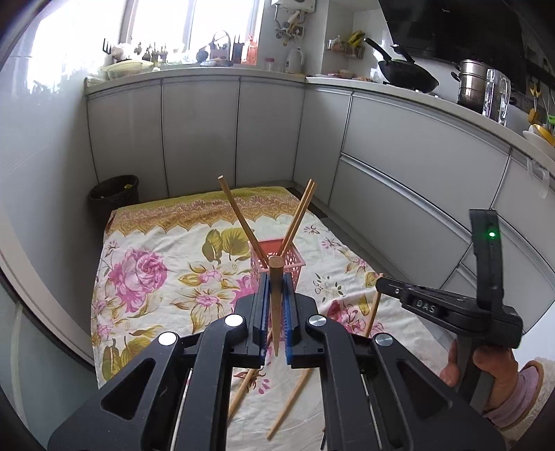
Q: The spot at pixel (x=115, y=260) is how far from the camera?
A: 38.9 cm
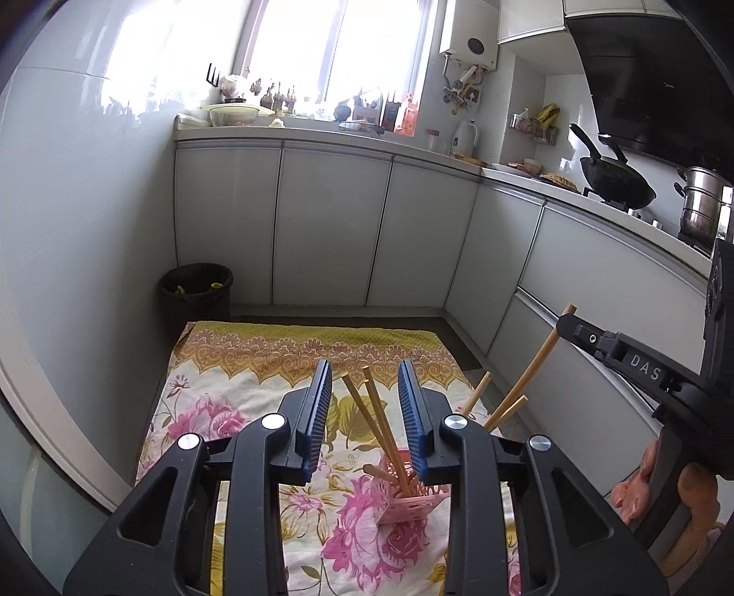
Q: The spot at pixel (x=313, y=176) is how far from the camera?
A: 92.1 cm
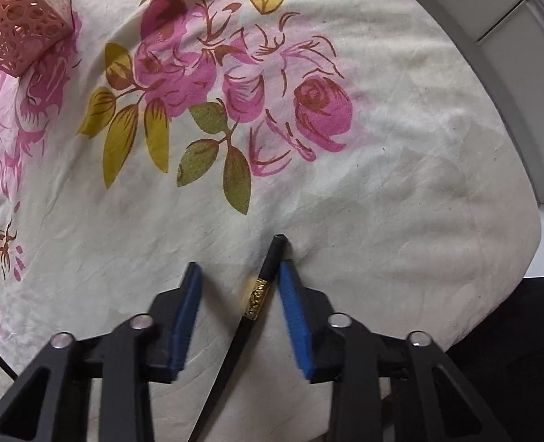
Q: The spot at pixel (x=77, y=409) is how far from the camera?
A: 4.6 cm
